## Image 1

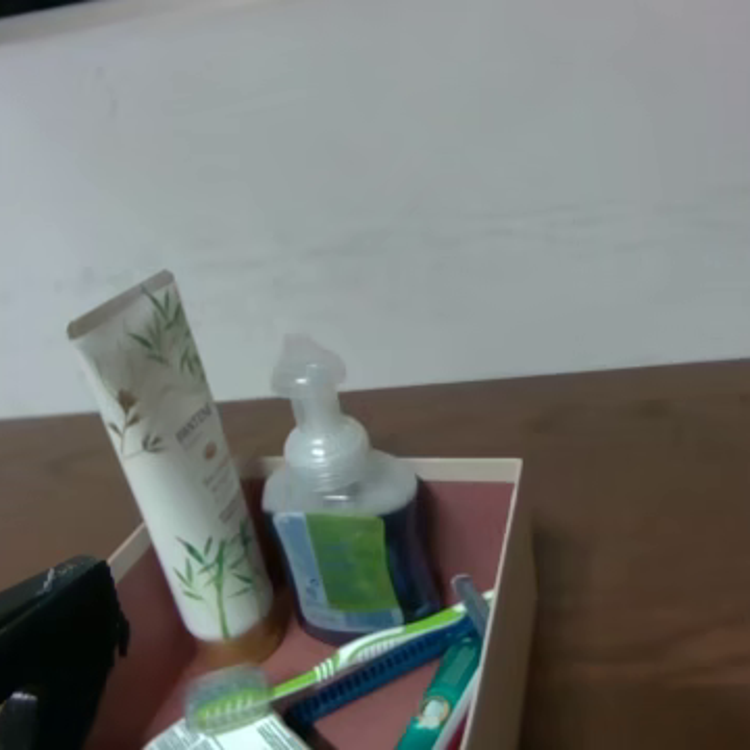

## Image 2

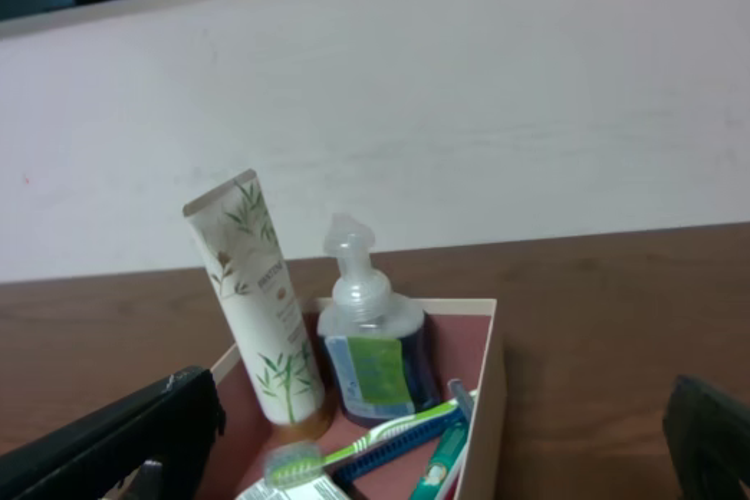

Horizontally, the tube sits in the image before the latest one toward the left.
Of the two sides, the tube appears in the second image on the left.
